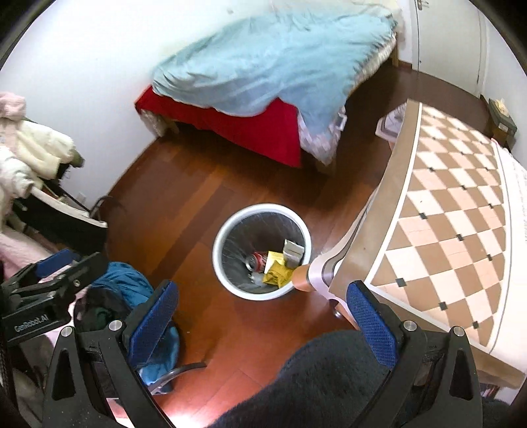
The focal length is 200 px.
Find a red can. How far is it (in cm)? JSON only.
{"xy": [255, 262], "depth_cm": 60.6}
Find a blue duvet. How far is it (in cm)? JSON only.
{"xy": [304, 60], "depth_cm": 42.9}
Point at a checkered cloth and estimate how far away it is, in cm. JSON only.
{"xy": [434, 233], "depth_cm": 22.9}
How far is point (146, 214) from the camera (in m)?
1.114
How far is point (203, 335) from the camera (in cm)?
67.5
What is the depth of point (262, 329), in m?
0.637
